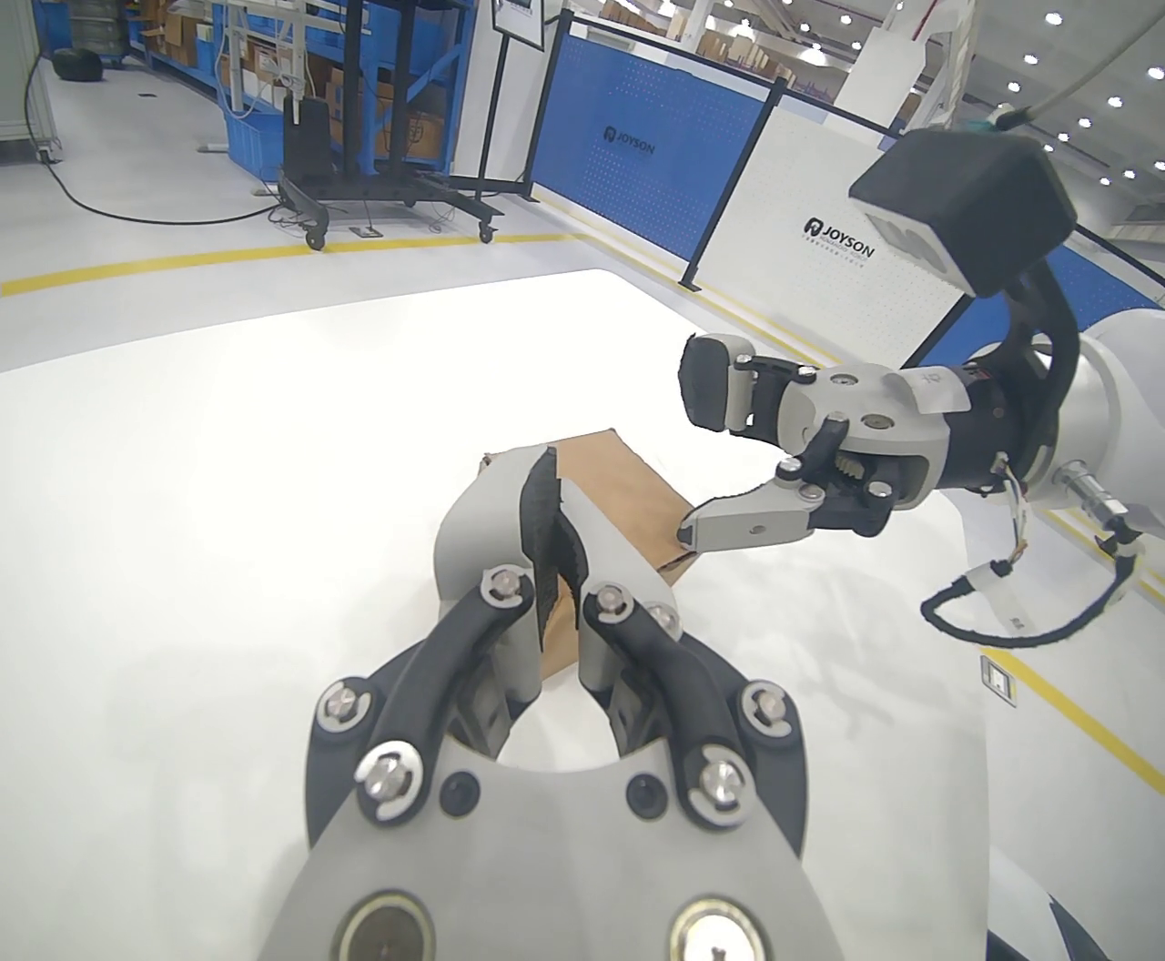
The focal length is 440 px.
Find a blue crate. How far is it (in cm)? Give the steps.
Position in the image: (252, 138)
Edges: (253, 112), (253, 174)
Apparent span = 174 - 112 = 62 px
Real span ≈ 28.7 cm
Depth = focal length · real span / apparent span = 440 · 28.7 / 62 = 203.7 cm
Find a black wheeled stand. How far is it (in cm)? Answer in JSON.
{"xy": [309, 185], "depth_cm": 180.4}
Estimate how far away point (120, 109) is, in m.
2.402
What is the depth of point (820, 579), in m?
0.336
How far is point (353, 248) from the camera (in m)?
1.875
